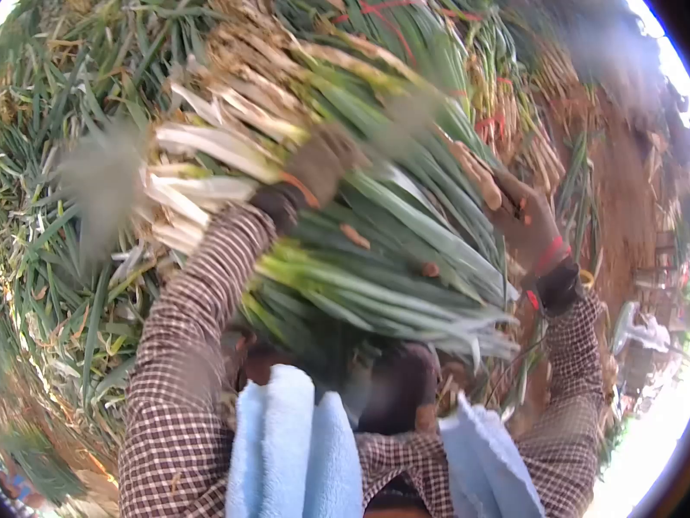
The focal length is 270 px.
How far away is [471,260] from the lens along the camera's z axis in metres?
0.452

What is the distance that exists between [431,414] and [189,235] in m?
0.472

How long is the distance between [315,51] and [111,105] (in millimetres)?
568

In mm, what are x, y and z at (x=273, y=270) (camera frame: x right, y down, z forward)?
(-109, 18, 396)

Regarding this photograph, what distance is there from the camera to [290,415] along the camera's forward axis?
0.612ft

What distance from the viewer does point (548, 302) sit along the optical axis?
289 millimetres

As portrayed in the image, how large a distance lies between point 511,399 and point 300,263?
100.8 cm

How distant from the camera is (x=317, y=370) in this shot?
0.492m

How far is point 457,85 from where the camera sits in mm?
435

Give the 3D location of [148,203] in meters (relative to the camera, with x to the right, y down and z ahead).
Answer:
(-0.361, -0.101, 0.383)

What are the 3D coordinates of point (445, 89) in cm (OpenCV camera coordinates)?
(21.6, -34.1, 43.3)

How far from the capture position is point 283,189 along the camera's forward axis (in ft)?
1.085

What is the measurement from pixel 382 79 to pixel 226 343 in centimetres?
73.7

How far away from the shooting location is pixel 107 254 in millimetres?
481

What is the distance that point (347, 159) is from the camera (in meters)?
0.355

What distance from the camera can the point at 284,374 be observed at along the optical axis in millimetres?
242

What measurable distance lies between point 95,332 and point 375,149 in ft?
2.573

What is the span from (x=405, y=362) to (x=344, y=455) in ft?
0.658
